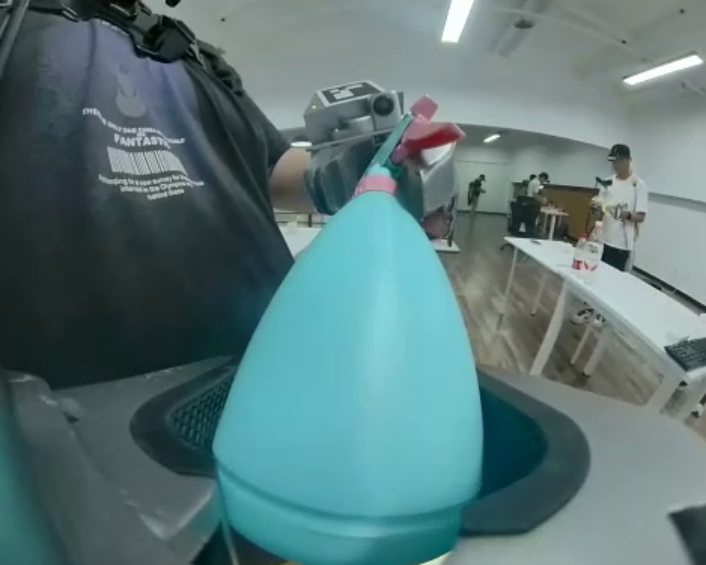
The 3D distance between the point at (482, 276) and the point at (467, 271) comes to 0.8 ft.
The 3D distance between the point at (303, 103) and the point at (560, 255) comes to 13.6 ft.
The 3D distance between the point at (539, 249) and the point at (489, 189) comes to 14.7 ft.
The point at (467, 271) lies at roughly 10.5 ft from the camera.
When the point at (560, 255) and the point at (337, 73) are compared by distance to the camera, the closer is the point at (560, 255).
